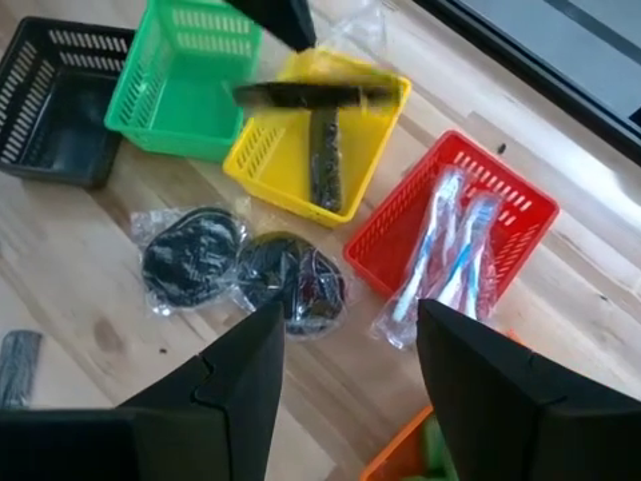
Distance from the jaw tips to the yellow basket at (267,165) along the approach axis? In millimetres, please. 317 millimetres
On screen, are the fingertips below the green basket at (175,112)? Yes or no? Yes
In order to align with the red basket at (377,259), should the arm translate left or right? Right
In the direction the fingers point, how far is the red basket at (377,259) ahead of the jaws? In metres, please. 0.258 metres
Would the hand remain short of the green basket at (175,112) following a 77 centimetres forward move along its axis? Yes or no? No
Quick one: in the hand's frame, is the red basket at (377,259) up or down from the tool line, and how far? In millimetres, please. 94 millimetres down
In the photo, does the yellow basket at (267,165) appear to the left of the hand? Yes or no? Yes
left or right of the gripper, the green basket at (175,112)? Left
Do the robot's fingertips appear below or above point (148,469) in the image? Above
